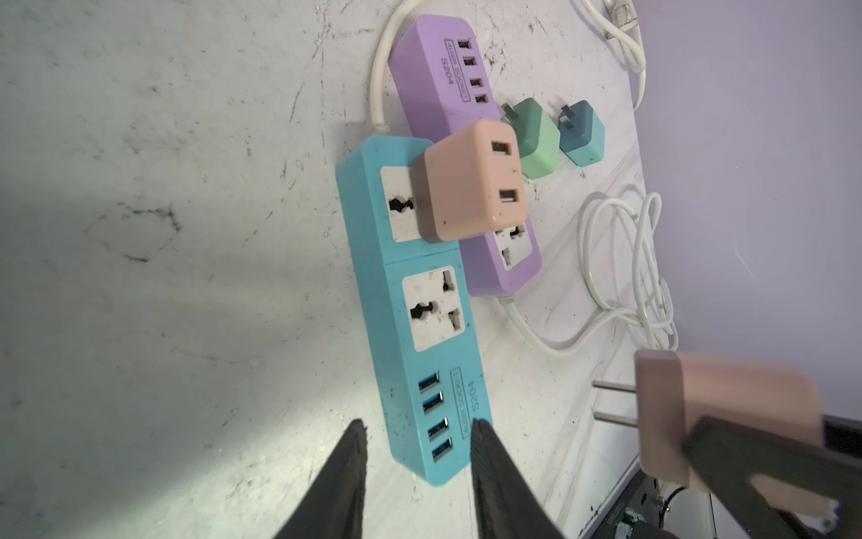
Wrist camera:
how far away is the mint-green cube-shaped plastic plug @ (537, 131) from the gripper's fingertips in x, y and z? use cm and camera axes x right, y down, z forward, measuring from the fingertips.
(8.7, -14.6, 13.7)
